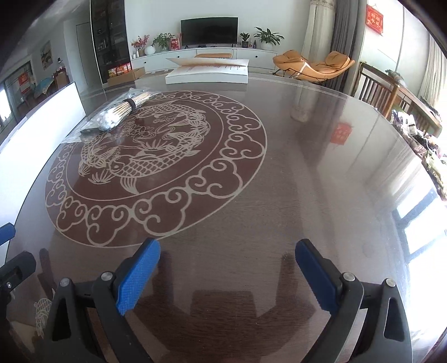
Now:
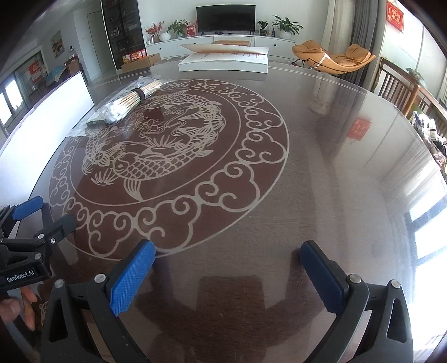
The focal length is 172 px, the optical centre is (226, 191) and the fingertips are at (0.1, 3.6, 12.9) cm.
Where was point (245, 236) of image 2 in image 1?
[231, 217]
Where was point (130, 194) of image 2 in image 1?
[127, 189]
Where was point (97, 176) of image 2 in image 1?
[94, 177]
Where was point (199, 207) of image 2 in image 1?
[190, 196]
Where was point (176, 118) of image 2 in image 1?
[166, 125]
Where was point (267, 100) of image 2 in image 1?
[247, 107]
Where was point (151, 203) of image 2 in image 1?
[147, 196]
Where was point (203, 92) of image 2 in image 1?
[189, 102]
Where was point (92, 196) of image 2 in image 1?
[89, 194]
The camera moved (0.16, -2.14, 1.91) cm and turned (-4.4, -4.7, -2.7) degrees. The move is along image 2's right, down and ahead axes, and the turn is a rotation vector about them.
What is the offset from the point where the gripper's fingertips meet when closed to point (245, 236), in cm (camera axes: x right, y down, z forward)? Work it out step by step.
Same point in image 1: (231, 217)
Lens distortion: small
With the camera's turn undone = (231, 217) rotated by (4.4, 4.7, 2.7) degrees = (244, 204)
Disparity in y = 204 - 236 = -32 px
Pixels from centre = 204 - 191 = 13 px
Depth = (focal length * move down - pixels from centre * move ahead) / disparity = (172 * (-2.14) - 13 * 1.91) / (-32) = (-368.08 - 24.83) / (-32) = -392.91 / (-32) = 12.3 cm
Right of the camera = (x - centre x) * depth / focal length = (245 - 226) * 12.3 / 172 = 1.4 cm
Down from the camera = (y - centre y) * depth / focal length = (236 - 191) * 12.3 / 172 = 3.2 cm
From the fingertips = (right, down, depth) - fingertips = (1.4, 3.2, 12.3) - (0.1, 3.6, 12.9) = (1.3, -0.4, -0.6) cm
Would the fingertips close on that exact spot? yes
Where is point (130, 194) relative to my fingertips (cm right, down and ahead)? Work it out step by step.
Same point in image 1: (127, 189)
Lens distortion: large, but it mostly cancels out here
With the camera's turn undone = (127, 189) rotated by (4.4, 4.7, 2.7) degrees = (145, 172)
Disparity in y = 172 - 194 = -22 px
Pixels from centre = 172 - 191 = -19 px
Depth = (focal length * move down - pixels from centre * move ahead) / disparity = (172 * (-2.14) - (-19) * 1.91) / (-22) = (-368.08 - (-36.29)) / (-22) = -331.79 / (-22) = 15.1 cm
Right of the camera ~ -9.4 cm
Down from the camera ~ 0.3 cm
From the fingertips = (right, down, depth) - fingertips = (-9.4, 0.3, 15.1) - (0.1, 3.6, 12.9) = (-9.5, -3.3, 2.2) cm
Would the fingertips close on that exact spot? no
